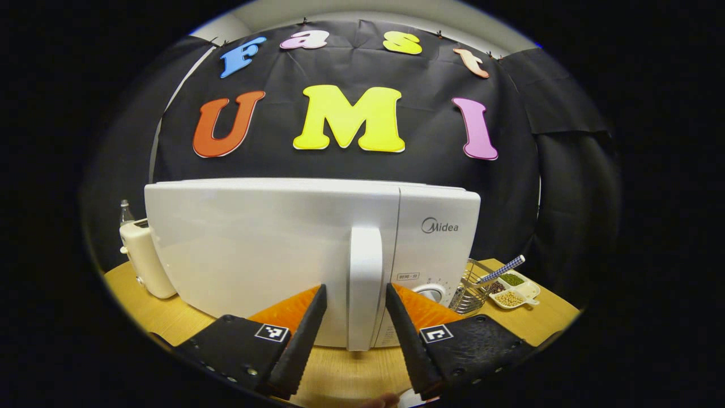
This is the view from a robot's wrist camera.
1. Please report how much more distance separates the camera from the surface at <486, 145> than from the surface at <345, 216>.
It's 397 millimetres deeper.
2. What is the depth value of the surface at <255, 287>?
The surface at <255, 287> sits about 129 millimetres away.
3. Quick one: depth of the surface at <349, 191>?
Looks like 116 millimetres.
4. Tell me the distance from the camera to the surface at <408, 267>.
Somewhere near 131 millimetres.
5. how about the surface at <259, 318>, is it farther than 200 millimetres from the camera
no
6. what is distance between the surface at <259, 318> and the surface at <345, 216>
95 millimetres or so.
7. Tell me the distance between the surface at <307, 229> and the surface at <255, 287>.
Close to 88 millimetres.
